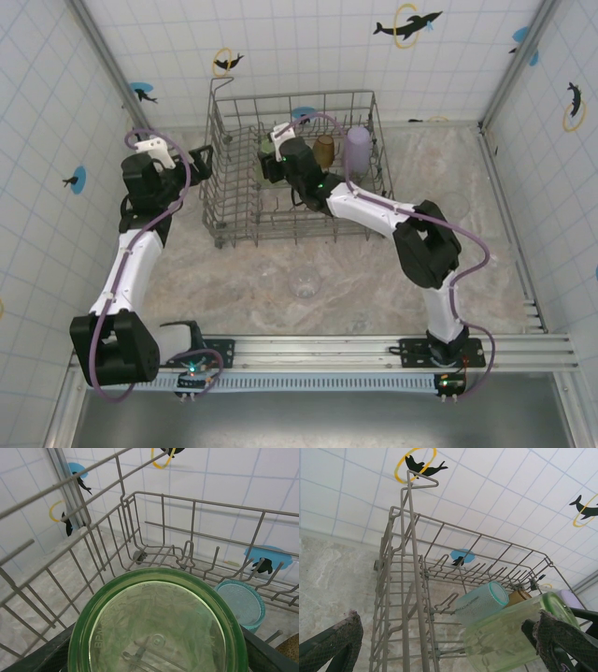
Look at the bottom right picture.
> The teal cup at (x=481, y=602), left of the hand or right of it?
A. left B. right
B
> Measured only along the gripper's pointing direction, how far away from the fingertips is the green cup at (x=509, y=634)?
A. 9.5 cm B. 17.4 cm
A
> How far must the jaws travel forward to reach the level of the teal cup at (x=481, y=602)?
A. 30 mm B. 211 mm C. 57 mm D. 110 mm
B
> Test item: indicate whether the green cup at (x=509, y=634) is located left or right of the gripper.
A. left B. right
B
